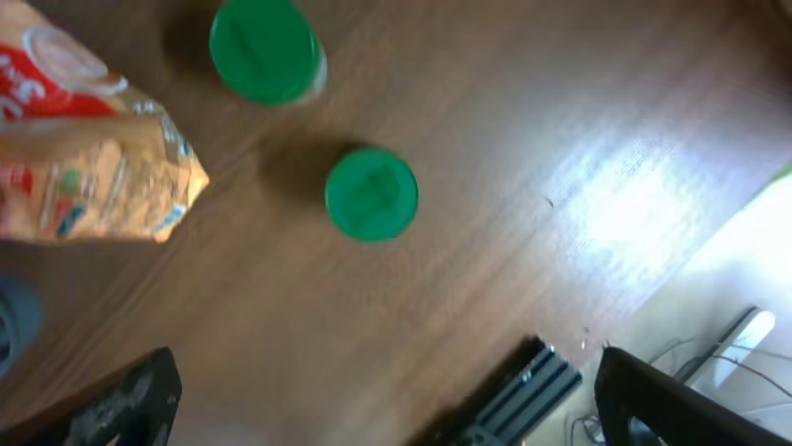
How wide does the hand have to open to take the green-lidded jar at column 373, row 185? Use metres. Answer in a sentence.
From the image, the width of the green-lidded jar at column 373, row 185 is estimated at 0.063 metres.
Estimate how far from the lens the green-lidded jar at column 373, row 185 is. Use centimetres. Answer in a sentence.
The distance between the lens and the green-lidded jar at column 373, row 185 is 27.6 centimetres.
